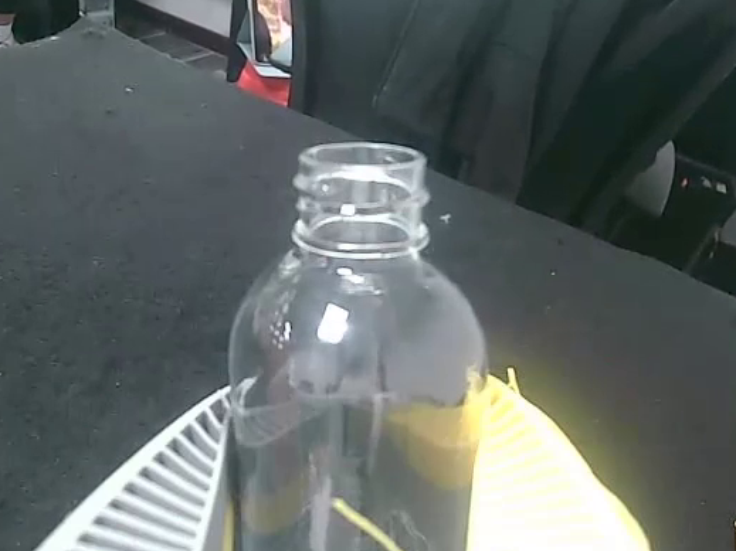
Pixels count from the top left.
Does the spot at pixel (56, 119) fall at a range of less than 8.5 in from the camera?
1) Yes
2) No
2

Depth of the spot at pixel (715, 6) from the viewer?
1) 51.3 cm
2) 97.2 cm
1

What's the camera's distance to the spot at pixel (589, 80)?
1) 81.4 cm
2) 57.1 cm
2

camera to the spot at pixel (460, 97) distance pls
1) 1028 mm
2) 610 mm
2

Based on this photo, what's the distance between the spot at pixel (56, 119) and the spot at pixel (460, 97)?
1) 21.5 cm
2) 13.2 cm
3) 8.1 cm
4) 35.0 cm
4

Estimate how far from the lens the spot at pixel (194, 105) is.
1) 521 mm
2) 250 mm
1

